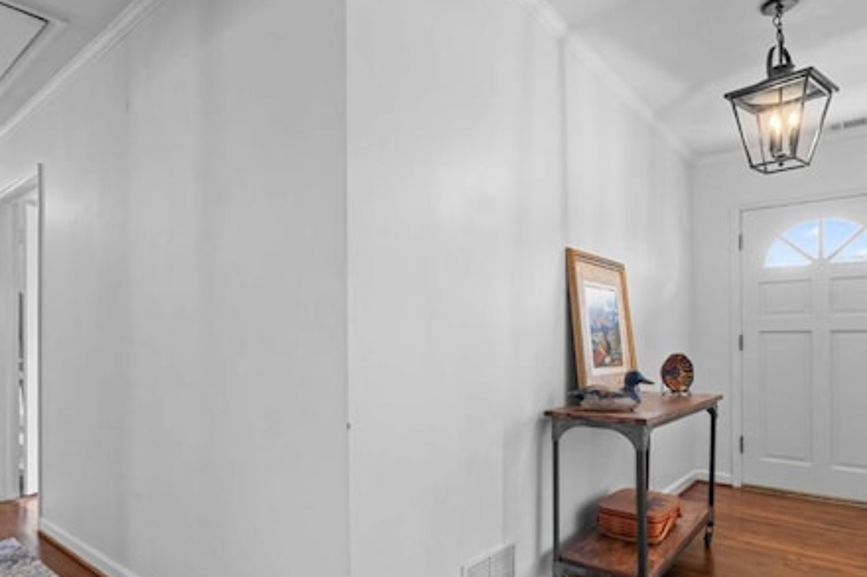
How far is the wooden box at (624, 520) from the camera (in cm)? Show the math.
Edges: (597, 505), (679, 518)
Actual size ≈ 37.9 cm
Apparent size = √((679 - 597)² + (518 - 505)²) = 83 px
Focal length ≈ 580 px
Depth = focal length · actual size / apparent size = 580 · 37.9 / 83 = 264.8 cm
